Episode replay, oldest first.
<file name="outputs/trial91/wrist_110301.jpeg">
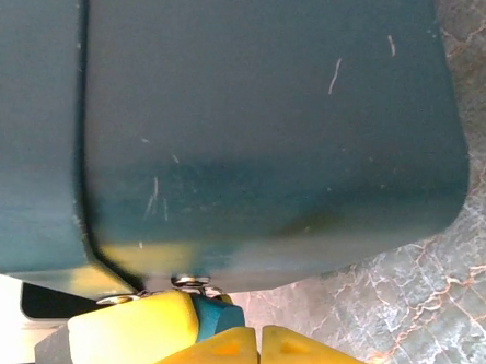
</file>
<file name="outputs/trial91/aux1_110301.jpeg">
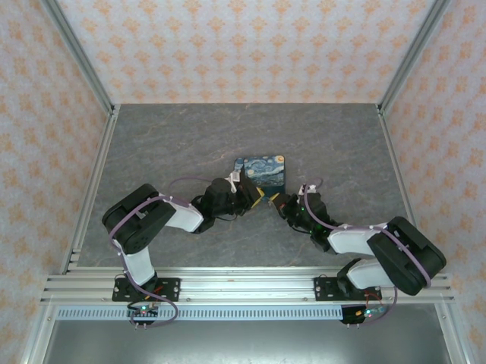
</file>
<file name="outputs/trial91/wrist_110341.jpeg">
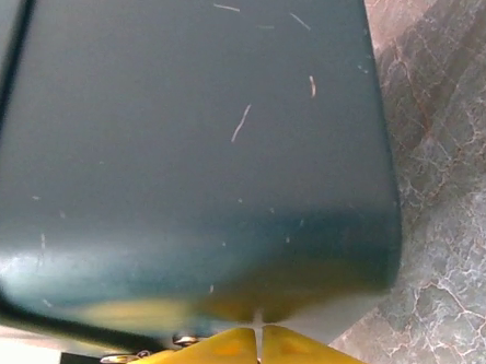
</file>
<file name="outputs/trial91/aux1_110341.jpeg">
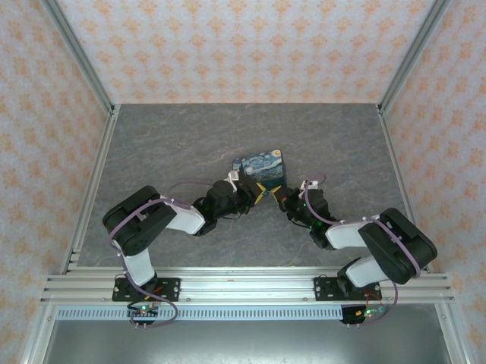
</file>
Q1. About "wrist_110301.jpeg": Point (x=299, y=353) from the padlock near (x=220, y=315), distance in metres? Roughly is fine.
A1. Approximately 0.04 m.

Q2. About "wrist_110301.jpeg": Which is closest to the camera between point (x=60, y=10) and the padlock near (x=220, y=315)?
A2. Point (x=60, y=10).

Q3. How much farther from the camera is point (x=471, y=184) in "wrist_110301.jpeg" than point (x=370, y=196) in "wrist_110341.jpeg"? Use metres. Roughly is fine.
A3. 0.06 m.

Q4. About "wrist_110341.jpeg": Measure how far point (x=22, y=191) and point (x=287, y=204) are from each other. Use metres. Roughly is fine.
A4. Approximately 0.04 m.

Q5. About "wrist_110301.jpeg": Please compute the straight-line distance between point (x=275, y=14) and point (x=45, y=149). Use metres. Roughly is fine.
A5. Approximately 0.04 m.

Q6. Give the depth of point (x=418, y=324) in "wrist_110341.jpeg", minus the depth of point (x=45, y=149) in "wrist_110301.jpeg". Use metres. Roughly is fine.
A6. 0.11 m.

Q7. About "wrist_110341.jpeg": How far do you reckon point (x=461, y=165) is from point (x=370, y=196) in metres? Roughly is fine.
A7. Approximately 0.09 m.

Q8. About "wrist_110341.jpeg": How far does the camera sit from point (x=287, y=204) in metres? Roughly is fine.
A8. Approximately 0.06 m.

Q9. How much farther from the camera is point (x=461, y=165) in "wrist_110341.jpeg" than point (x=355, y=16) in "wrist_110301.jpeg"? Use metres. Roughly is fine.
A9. 0.07 m.

